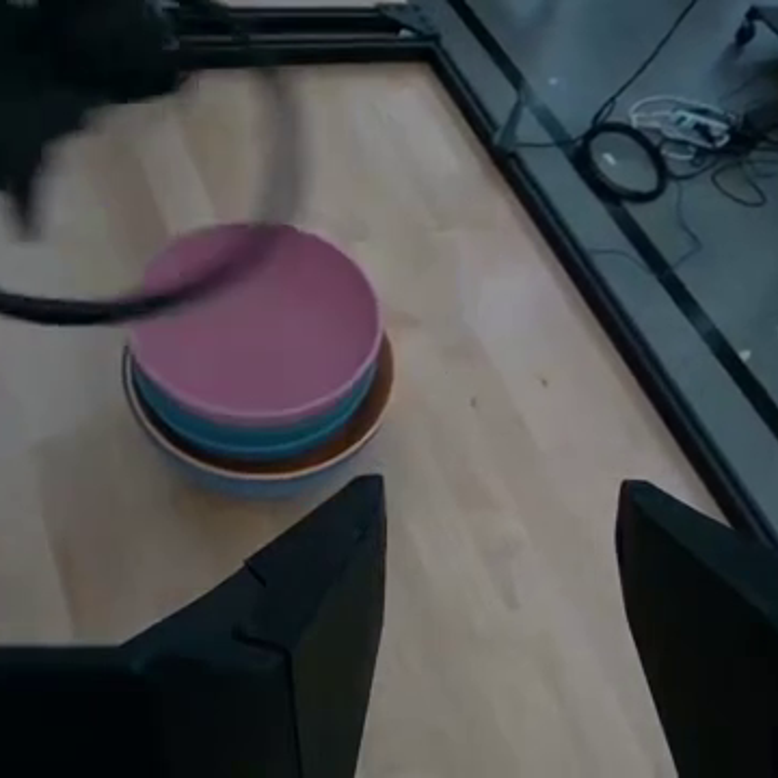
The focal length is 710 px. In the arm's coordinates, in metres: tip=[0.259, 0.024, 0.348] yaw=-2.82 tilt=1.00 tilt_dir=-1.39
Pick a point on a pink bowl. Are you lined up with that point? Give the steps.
Pink bowl: at (253, 325)
Spot straight below the gripper: below the picture
Gap right in the picture ≈ -0.064 m
Gap up in the picture ≈ 0.250 m
Picture right, in the arm's axes = (cos(yaw), sin(yaw)) = (cos(-2.82), sin(-2.82)) = (-0.949, -0.316)
Picture up, in the arm's axes = (-sin(yaw), cos(yaw)) = (0.316, -0.949)
Move = gap right · picture right + gap up · picture up = -0.064 · (-0.949, -0.316) + 0.250 · (0.316, -0.949) = (0.140, -0.217) m
New position = tip + move = (0.259, 0.024) + (0.140, -0.217) = (0.399, -0.193) m
Distance to move = √(0.140² + (-0.217)²) = 0.258 m
Lined up (within 0.02 m)? 0.258 ≥ 0.02, so no
